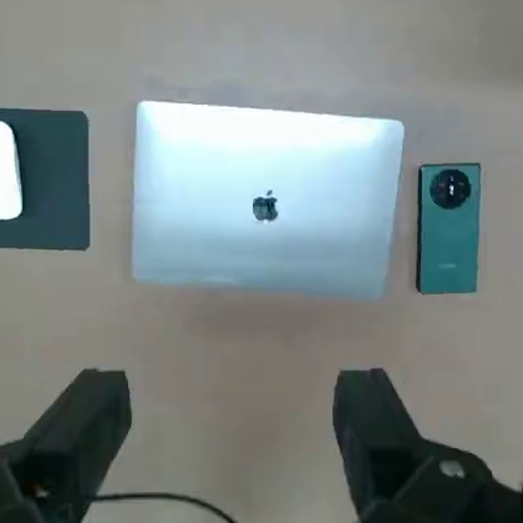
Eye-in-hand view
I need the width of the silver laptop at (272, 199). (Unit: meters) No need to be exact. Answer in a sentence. The true width of the silver laptop at (272, 199) is 0.21m.
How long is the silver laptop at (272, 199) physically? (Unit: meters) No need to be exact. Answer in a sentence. In the real world, the longest dimension of the silver laptop at (272, 199) is about 0.30m.
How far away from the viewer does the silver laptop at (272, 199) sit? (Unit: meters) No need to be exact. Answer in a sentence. The z-distance from the camera to the silver laptop at (272, 199) is 0.56m.
